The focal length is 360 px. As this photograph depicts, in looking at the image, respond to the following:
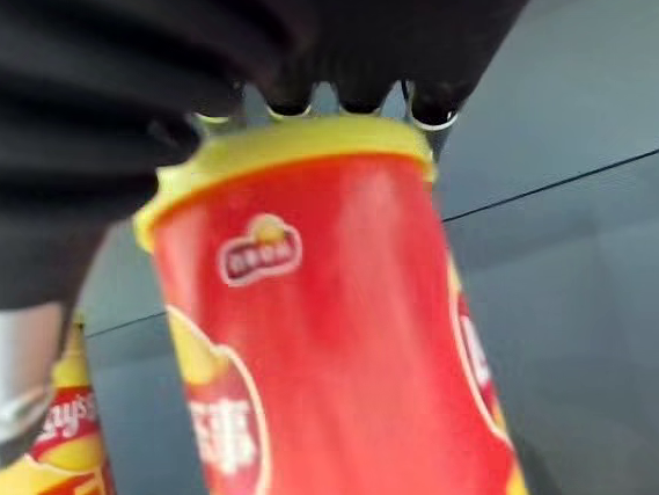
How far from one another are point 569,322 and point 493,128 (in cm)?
14.0

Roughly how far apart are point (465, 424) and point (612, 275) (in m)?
0.22

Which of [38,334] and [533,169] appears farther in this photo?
[533,169]

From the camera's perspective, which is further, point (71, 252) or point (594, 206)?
point (594, 206)

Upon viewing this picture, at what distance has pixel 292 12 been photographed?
0.05 m

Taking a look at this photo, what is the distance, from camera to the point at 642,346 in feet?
0.72

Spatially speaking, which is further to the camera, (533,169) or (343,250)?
(533,169)

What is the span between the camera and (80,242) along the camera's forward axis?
61 millimetres

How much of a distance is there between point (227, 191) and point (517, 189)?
0.23 meters

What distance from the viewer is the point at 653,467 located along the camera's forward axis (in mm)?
211

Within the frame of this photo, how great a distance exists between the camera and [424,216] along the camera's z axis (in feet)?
0.28

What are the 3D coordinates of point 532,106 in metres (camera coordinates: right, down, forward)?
(0.137, -0.096, 0.257)

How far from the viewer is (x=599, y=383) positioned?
0.23 meters

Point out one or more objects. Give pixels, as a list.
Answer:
- red cardboard crisp tube [339, 352]
- yellow lid [294, 144]

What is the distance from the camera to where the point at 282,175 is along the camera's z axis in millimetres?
76

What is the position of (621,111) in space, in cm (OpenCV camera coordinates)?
(18.3, -8.5, 23.7)

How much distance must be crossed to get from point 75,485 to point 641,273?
0.32m

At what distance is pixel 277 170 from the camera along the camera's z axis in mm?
76
